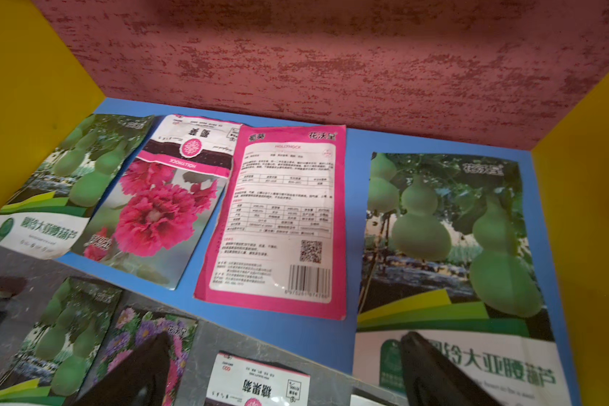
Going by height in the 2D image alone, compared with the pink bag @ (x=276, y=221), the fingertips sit lower.
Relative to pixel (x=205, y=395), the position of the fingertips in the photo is higher.
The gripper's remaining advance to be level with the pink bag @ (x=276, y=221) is 0.117 m.
